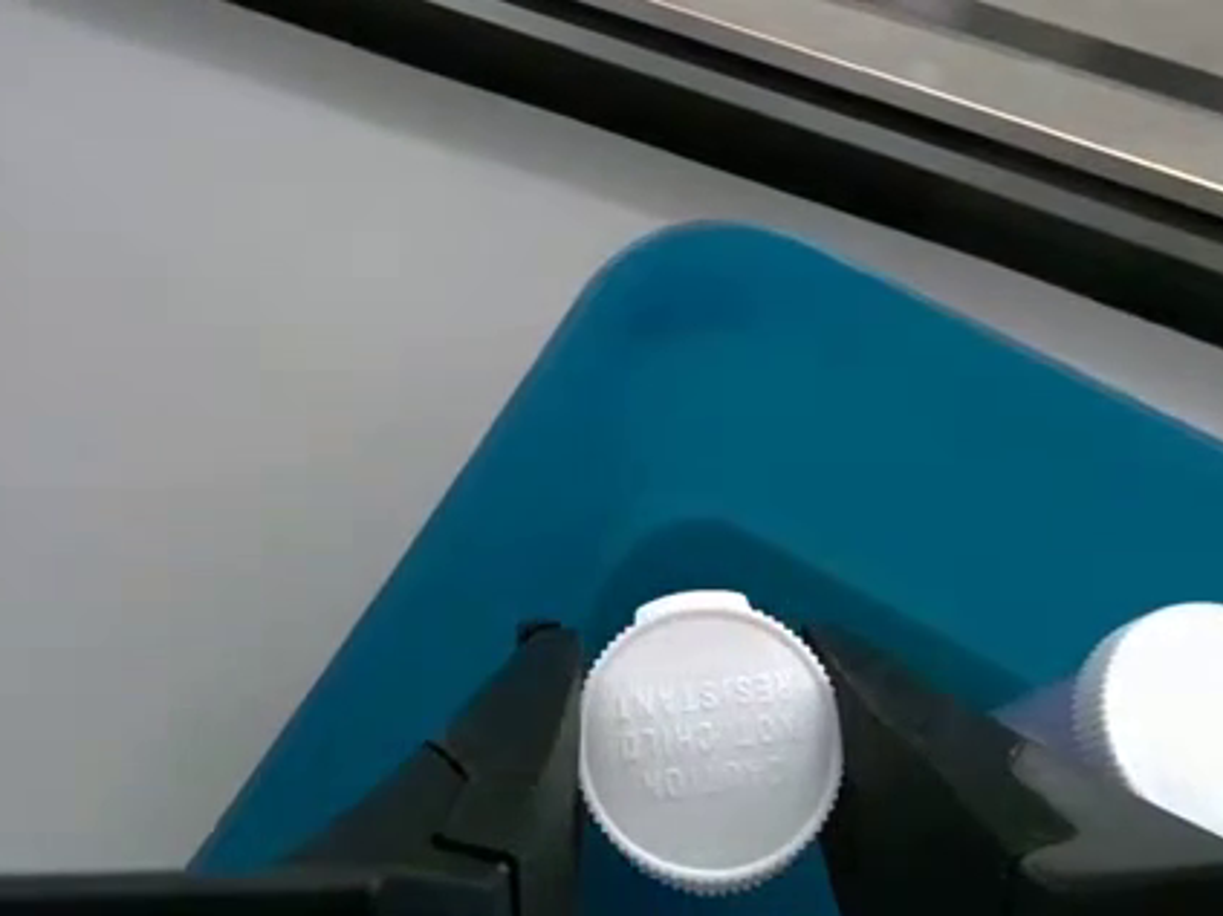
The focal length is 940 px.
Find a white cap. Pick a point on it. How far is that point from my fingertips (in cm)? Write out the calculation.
Where the fingertips would meet: at (718, 671), depth ≈ 10.9 cm
White cap: at (709, 741), depth ≈ 9.0 cm
Forward = object depth − fingertip depth = 9.0 − 10.9 = -1.9 cm
Right of the fingertips ≈ -0.3 cm
Down from the fingertips ≈ 0.4 cm
Straight-line distance = √(forward² + right² + down²) = √((-1.9)² + (-0.3)² + 0.4²) = 2.0 cm
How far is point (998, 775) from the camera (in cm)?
6.9
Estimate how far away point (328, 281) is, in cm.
19.0
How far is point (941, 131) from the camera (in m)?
0.19
